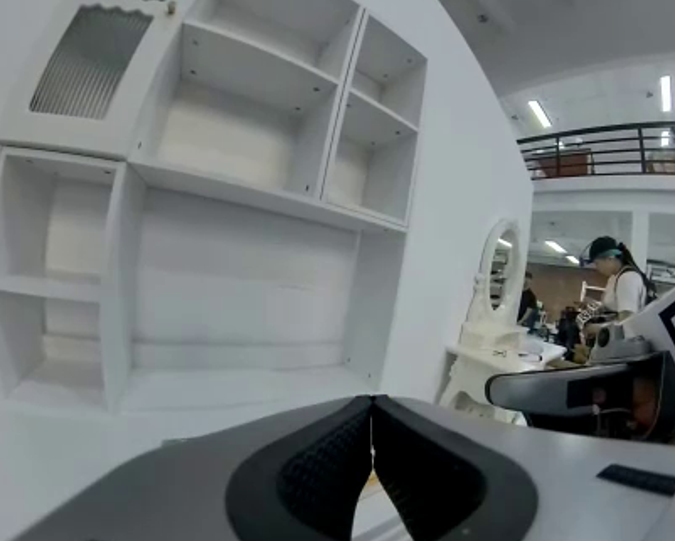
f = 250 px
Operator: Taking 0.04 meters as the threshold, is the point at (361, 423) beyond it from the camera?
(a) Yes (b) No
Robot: a
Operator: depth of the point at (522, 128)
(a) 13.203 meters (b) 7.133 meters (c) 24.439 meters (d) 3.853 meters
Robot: d
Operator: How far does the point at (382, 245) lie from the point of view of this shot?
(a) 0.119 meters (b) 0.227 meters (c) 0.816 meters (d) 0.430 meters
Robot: c
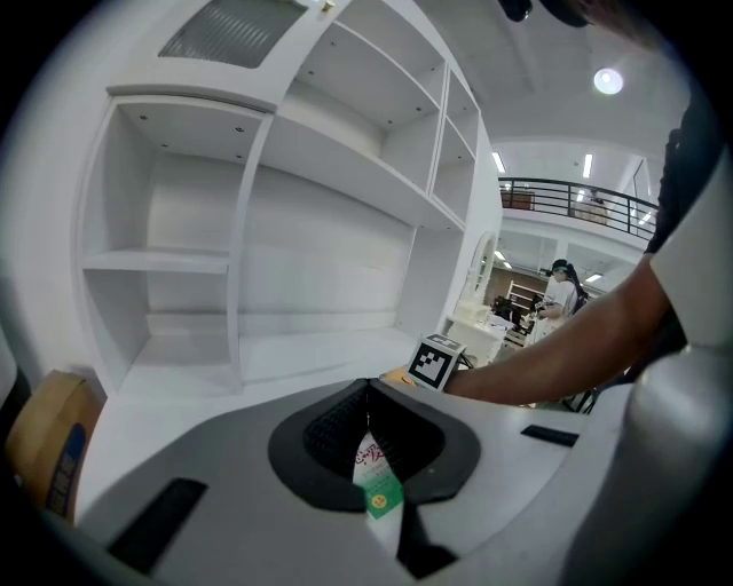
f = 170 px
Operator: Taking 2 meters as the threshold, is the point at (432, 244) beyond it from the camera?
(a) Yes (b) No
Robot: b
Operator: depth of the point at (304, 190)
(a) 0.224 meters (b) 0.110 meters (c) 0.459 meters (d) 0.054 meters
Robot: c
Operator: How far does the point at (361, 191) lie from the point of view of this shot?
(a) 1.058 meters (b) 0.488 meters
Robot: b
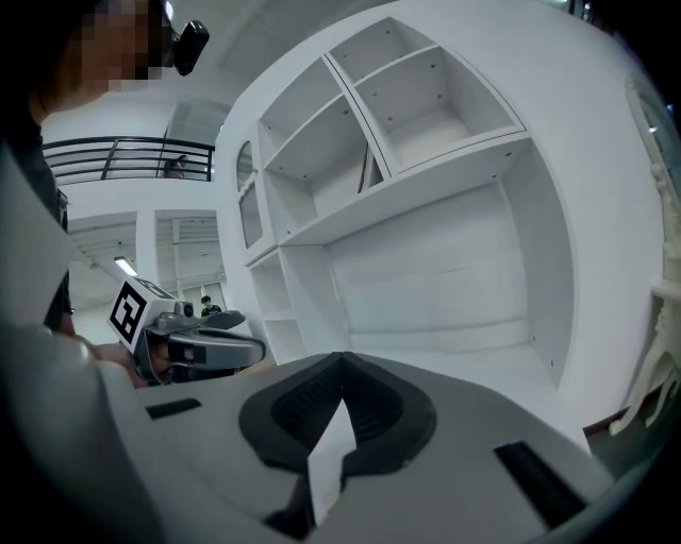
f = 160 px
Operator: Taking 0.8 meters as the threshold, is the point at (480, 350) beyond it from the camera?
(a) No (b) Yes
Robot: a
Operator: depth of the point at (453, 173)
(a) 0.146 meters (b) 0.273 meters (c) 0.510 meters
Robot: b
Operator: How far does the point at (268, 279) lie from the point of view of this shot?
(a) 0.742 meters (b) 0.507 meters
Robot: a
